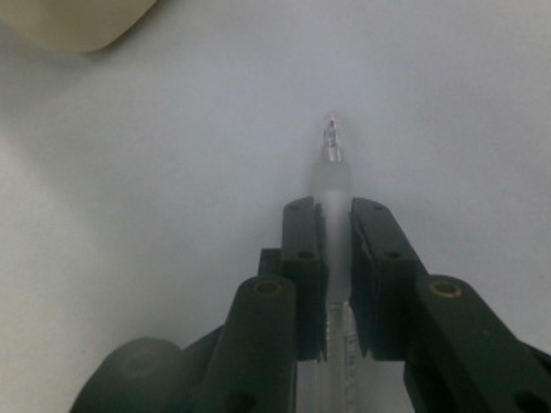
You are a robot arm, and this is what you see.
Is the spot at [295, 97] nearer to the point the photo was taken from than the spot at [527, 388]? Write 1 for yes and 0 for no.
0

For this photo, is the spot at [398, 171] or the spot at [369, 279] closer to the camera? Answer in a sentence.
Measured from the camera, the closer of the spot at [398, 171] and the spot at [369, 279] is the spot at [369, 279].

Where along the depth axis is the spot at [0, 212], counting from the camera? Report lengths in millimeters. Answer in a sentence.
The depth at the spot at [0, 212] is 121 mm.

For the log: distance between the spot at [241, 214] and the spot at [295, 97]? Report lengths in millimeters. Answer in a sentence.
The direct distance between the spot at [241, 214] and the spot at [295, 97] works out to 41 mm.

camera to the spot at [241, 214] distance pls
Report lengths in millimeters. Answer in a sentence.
The distance between the lens and the spot at [241, 214] is 115 mm.

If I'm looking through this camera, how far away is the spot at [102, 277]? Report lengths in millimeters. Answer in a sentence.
The spot at [102, 277] has a depth from the camera of 116 mm.

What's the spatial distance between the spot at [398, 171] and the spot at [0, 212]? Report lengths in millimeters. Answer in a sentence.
The direct distance between the spot at [398, 171] and the spot at [0, 212] works out to 124 mm.

